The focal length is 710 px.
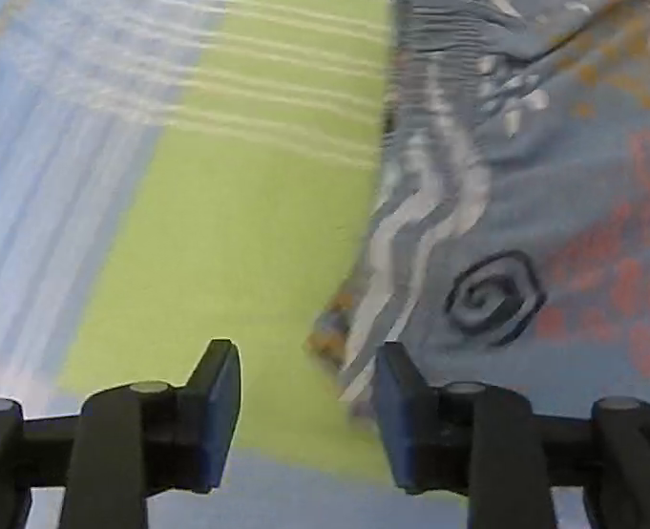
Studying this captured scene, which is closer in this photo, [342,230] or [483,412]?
[483,412]

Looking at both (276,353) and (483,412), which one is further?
(276,353)

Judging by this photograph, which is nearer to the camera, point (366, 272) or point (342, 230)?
point (366, 272)

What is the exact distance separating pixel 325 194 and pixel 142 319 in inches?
2.66

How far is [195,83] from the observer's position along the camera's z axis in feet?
0.790

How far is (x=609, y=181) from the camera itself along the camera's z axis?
0.184 metres

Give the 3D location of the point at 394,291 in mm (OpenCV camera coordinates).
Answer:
(17, 7, 179)

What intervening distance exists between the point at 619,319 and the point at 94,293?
0.153 meters

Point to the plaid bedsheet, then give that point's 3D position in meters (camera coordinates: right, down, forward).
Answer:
(36, 7), at (-0.107, -0.093, 0.237)

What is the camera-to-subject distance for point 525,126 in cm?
19.0

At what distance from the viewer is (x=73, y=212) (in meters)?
0.224

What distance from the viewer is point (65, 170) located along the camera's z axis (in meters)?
0.228

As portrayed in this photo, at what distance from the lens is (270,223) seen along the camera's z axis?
219mm

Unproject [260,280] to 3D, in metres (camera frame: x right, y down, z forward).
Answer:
(-0.019, 0.005, 0.212)

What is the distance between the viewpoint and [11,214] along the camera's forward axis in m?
0.220

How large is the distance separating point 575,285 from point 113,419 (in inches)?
5.03

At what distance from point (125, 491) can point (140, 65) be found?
19.9 cm

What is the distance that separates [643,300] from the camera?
177 millimetres
